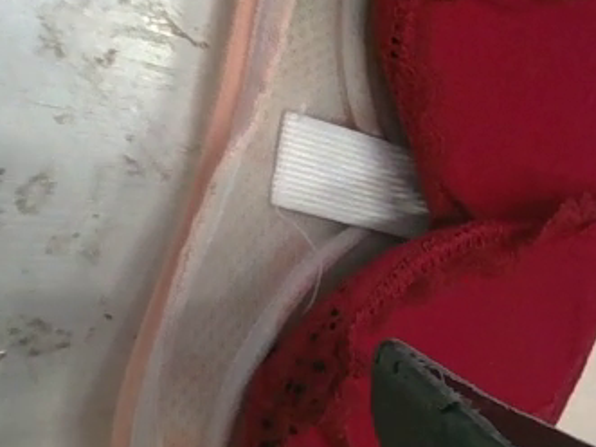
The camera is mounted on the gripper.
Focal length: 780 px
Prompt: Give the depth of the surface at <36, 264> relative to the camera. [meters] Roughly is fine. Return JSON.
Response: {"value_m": 0.16}

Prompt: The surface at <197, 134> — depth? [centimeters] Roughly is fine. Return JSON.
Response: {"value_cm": 19}

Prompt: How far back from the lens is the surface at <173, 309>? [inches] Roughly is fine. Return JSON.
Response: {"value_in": 7}

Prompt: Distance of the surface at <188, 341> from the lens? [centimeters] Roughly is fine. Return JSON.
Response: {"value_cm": 19}

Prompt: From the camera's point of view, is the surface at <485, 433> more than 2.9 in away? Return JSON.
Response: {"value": true}

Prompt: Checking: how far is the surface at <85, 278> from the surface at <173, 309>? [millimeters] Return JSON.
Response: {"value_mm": 25}

